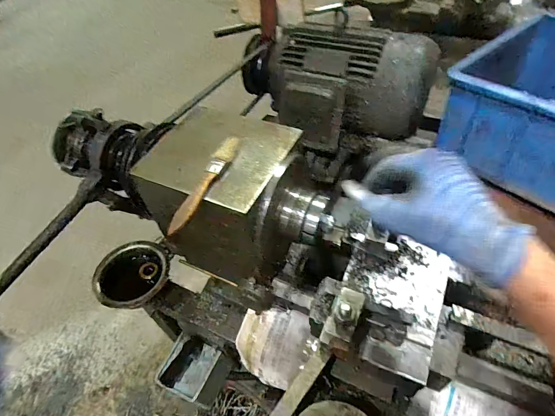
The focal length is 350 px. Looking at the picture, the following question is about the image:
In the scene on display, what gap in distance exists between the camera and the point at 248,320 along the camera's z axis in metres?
0.58

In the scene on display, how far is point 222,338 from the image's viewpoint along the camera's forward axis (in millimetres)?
623

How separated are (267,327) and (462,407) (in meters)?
0.29

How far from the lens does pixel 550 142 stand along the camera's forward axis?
0.45 m

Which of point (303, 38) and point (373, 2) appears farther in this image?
point (373, 2)

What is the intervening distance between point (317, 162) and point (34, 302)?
51.55 inches

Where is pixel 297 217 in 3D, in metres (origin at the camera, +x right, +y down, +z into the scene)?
(0.024, 0.012, 0.430)

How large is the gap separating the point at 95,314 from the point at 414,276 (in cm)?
140.6

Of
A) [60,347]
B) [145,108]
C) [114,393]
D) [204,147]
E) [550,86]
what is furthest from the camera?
[60,347]

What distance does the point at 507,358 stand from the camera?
1.444 feet

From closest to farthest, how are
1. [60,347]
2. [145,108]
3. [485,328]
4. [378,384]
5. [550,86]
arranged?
[378,384], [485,328], [550,86], [145,108], [60,347]

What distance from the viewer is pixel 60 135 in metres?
0.58

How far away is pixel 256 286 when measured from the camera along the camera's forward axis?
0.49 m

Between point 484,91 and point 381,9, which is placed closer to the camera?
point 484,91

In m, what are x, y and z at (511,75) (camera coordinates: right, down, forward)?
(0.430, -0.244, 0.636)

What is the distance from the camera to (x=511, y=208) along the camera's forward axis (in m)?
0.53

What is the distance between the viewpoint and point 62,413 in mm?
1194

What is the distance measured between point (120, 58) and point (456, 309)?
1.02 m

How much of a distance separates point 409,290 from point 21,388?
58.18 inches

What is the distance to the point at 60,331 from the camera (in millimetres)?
1405

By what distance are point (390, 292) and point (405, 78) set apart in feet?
1.27

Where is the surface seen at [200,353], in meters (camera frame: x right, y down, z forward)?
(-0.140, 0.263, 0.627)
